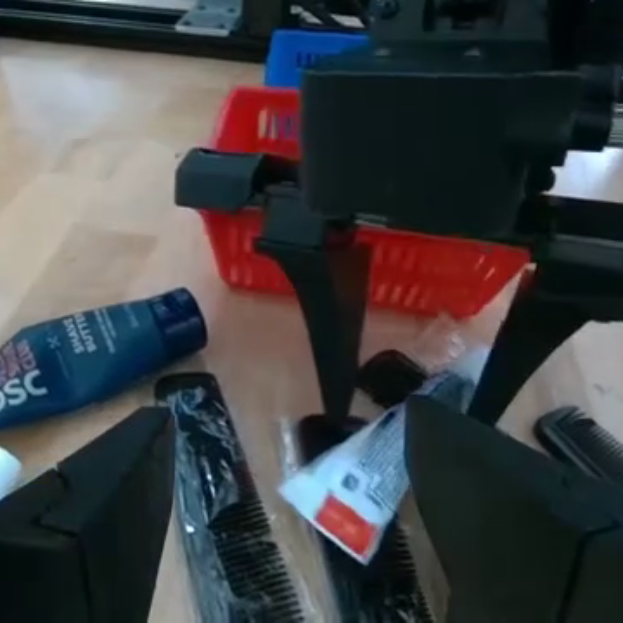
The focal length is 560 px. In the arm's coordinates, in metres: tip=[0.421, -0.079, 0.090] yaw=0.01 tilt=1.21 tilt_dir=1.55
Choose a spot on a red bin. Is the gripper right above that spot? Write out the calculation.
Red bin: at (431, 267)
Going straight down, the gripper lands at: (246, 611)
Offset right in the image ≈ 0.081 m
Offset up in the image ≈ 0.132 m
Image right, in the arm's axes = (cos(yaw), sin(yaw)) = (cos(0.01), sin(0.01)) = (1.000, 0.010)
Image up, in the arm's axes = (-sin(yaw), cos(yaw)) = (-0.010, 1.000)
Move = offset right · image right + offset up · image up = 0.081 · (1.000, 0.010) + 0.132 · (-0.010, 1.000) = (0.080, 0.133) m
New position = tip + move = (0.421, -0.079) + (0.080, 0.133) = (0.501, 0.054) m
Distance to move = √(0.080² + 0.133²) = 0.155 m
Lined up (within 0.02 m)? 0.155 ≥ 0.02, so no
